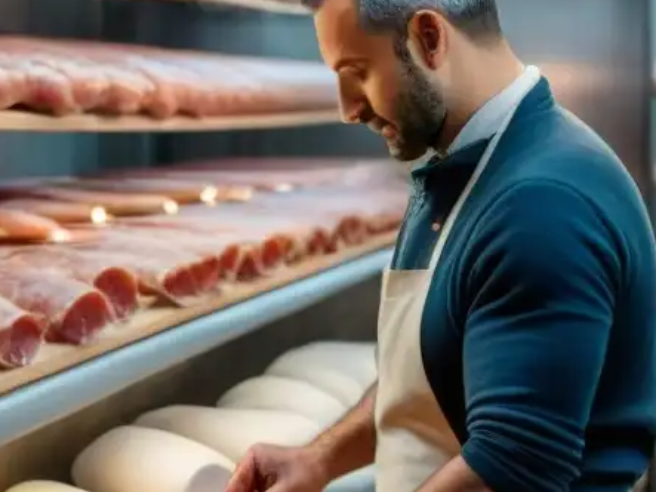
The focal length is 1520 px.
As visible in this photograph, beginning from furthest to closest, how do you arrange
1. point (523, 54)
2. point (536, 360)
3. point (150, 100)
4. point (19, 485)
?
1. point (523, 54)
2. point (150, 100)
3. point (19, 485)
4. point (536, 360)

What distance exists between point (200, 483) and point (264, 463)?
2.12 ft

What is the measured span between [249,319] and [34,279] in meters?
0.78

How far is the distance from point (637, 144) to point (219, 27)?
74.0 inches

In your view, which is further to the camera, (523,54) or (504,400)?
(523,54)

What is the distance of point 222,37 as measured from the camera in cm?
650

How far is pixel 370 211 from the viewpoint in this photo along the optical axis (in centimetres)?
445

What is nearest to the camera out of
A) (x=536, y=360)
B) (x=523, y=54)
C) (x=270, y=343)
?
(x=536, y=360)

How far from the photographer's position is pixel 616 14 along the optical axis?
654 centimetres

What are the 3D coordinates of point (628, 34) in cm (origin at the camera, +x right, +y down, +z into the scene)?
(131, -92, 655)

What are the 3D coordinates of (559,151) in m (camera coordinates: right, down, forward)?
(0.30, -0.12, 1.99)

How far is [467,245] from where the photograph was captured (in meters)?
1.95

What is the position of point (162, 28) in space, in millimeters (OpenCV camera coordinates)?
(-654, -859, 6044)

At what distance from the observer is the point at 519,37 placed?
6531 millimetres

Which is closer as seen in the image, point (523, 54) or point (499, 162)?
point (499, 162)

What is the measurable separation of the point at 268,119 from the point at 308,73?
580 mm

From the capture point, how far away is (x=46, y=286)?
8.09ft

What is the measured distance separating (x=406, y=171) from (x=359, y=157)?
0.87m

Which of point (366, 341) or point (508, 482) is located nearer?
point (508, 482)

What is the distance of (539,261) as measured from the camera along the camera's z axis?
1833mm

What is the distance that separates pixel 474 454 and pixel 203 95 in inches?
86.5

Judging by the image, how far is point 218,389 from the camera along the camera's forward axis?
4.54 meters

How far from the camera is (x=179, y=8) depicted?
20.2 ft
